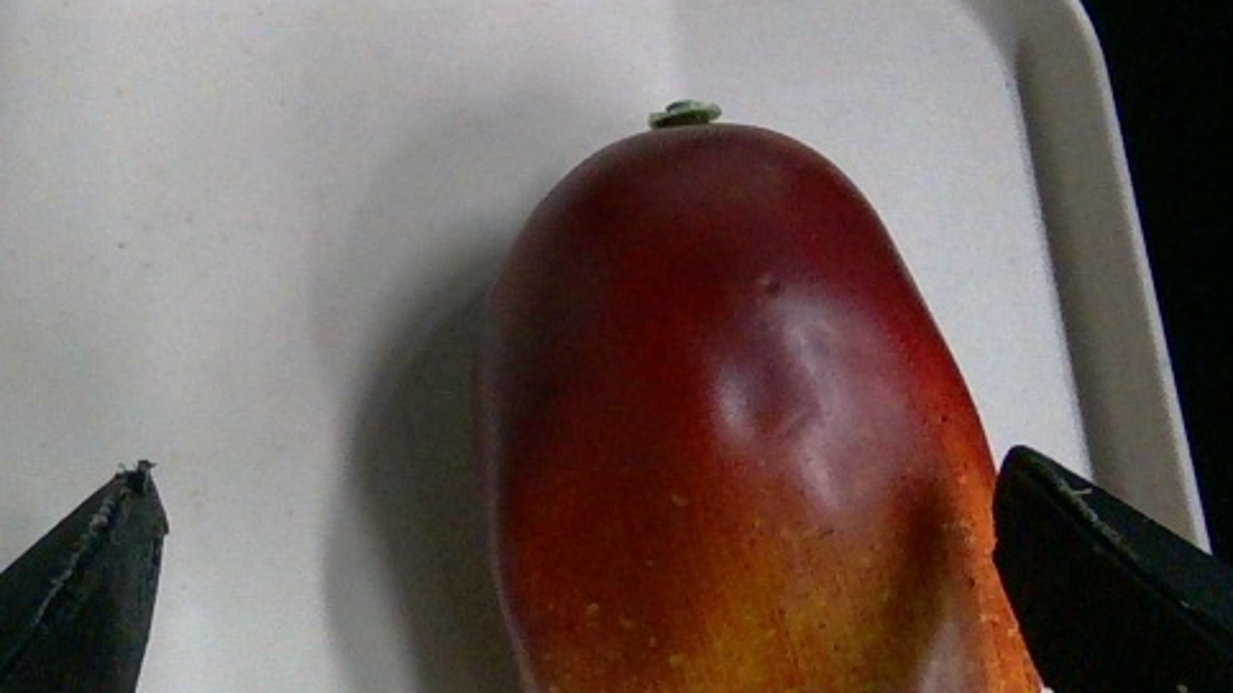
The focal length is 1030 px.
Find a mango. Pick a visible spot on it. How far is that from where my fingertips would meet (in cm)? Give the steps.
Where the fingertips would meet: pixel (568, 499), depth: about 10.0 cm
Mango: pixel (766, 525), depth: about 10.1 cm
Forward = object depth - fingertip depth = 10.1 - 10.0 = 0.1 cm
Right of the fingertips: about 2.0 cm
Down from the fingertips: about 0.3 cm
Distance = sqrt(forward^2 + right^2 + down^2) = sqrt(0.1^2 + 2.0^2 + 0.3^2) = 2.0 cm
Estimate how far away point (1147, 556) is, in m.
0.081
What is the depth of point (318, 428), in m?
0.153
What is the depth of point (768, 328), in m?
0.108
